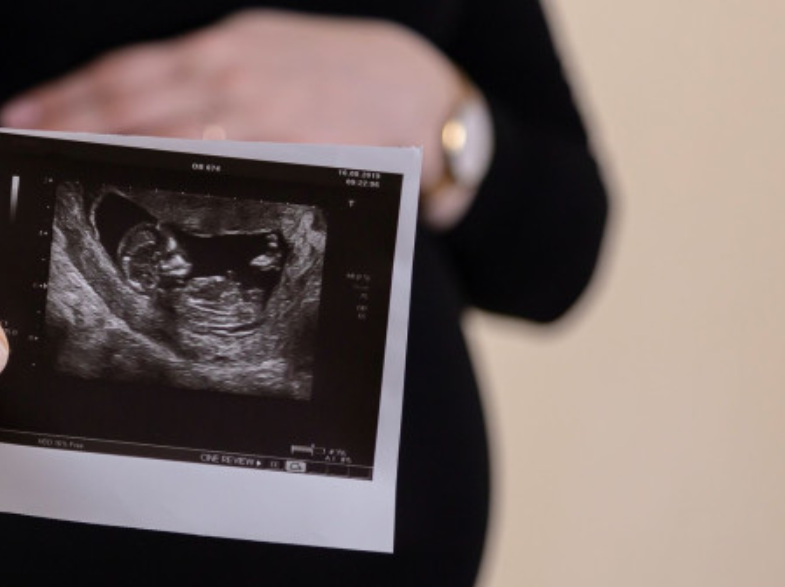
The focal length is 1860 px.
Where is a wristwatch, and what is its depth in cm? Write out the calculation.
Pixel: (467, 142)
Edge pixels: (460, 186), (472, 88)
Span in the image = √((472 − 460)² + (186 − 88)²) = 99 px
Physical span ≈ 3.2 cm
Depth = focal length × physical span ÷ span in the image = 1860 × 3.2 ÷ 99 = 60.1 cm
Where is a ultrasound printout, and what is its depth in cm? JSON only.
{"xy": [189, 334], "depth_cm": 46.4}
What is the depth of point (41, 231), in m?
0.455
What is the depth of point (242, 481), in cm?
46.4
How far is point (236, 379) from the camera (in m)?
0.463
